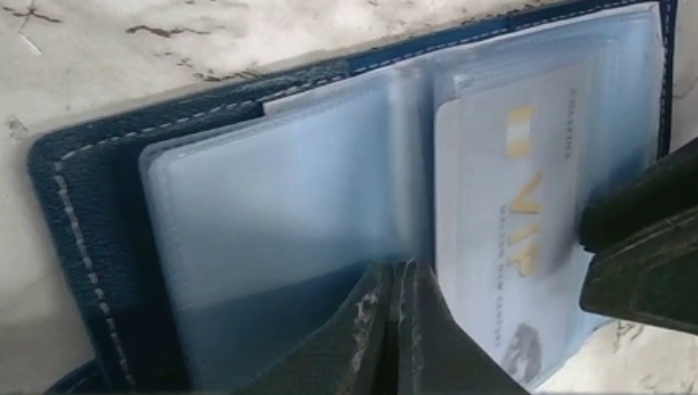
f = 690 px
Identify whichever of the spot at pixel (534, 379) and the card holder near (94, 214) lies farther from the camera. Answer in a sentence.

That's the spot at pixel (534, 379).

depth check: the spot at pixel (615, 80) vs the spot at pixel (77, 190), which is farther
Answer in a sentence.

I think the spot at pixel (615, 80).

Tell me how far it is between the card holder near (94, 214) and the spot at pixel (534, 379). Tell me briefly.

Roughly 12.8 cm.

